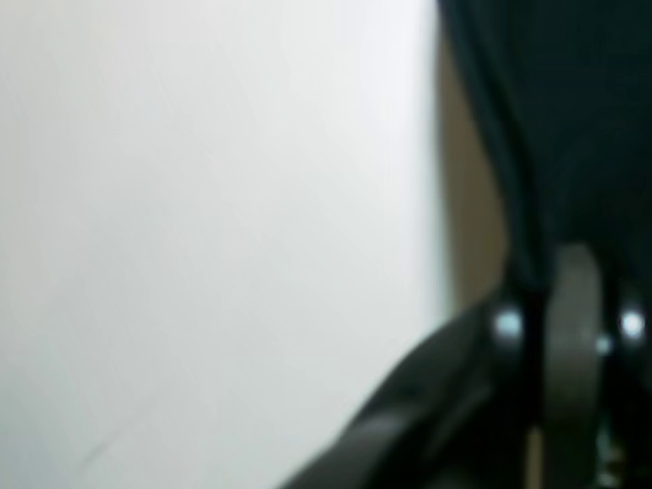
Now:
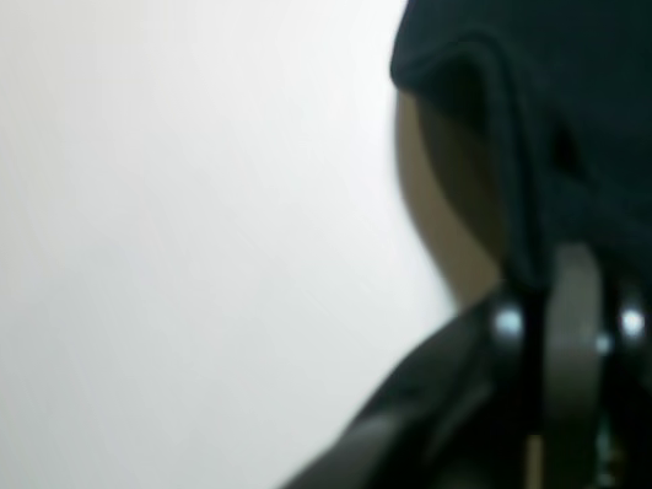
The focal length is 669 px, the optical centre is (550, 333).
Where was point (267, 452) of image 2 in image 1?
[298, 329]
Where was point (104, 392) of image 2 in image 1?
[132, 268]
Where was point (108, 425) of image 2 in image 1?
[137, 302]
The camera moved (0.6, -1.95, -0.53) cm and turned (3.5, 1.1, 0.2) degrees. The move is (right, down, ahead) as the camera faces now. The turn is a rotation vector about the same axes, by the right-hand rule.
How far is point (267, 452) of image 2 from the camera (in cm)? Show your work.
In image 1: (298, 329)
Lens distortion: small
Corrected for the turn = (298, 329) rotated by (-3.5, -1.1, -0.2) degrees = (283, 371)
Disparity in y = 371 - 452 = -81 px
Pixels from centre = 371 - 333 = 38 px
Depth = (focal length × move down - pixels from centre × move ahead) / disparity = (669 × (-1.95) - 38 × (-0.53)) / (-81) = (-1304.55 - (-20.14)) / (-81) = -1284.41 / (-81) = 15.9 cm
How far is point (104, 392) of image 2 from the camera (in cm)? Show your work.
In image 1: (132, 268)
Lens distortion: small
Corrected for the turn = (132, 268) rotated by (-3.5, -1.1, -0.2) degrees = (115, 310)
Disparity in y = 310 - 392 = -82 px
Pixels from centre = 310 - 333 = -23 px
Depth = (focal length × move down - pixels from centre × move ahead) / disparity = (669 × (-1.95) - (-23) × (-0.53)) / (-82) = (-1304.55 - 12.19) / (-82) = -1316.74 / (-82) = 16.1 cm
